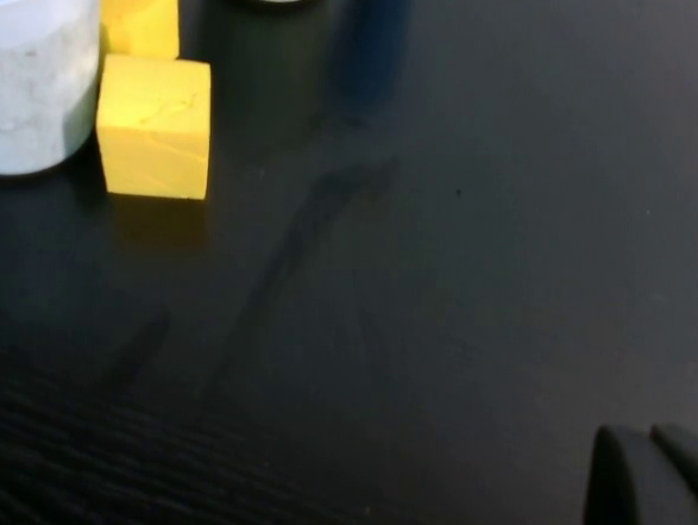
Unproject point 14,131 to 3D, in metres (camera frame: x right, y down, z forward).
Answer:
(-0.118, -0.046, 0.258)

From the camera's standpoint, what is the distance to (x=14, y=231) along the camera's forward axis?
26.4cm

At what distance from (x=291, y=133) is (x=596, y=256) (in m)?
0.15

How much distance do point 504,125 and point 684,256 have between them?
0.341ft

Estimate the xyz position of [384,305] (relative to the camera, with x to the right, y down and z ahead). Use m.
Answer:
(0.014, 0.017, 0.284)

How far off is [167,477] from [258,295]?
0.245ft

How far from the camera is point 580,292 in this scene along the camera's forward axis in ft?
1.02

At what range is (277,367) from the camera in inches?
10.18

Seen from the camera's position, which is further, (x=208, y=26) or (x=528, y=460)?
(x=208, y=26)

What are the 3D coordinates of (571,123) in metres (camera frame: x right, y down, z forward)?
(0.113, -0.071, 0.369)

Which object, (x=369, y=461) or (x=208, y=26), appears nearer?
(x=369, y=461)

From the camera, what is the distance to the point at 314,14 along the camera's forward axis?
36.7 centimetres

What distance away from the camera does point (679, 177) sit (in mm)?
364

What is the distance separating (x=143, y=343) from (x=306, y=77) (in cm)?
15.5

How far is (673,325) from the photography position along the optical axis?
0.31 meters

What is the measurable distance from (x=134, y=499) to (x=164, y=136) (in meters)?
0.12

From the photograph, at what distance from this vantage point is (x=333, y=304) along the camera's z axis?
0.914 feet

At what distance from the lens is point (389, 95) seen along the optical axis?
0.35 m

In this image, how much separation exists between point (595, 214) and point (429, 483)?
15.8 centimetres

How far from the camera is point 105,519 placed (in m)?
0.22
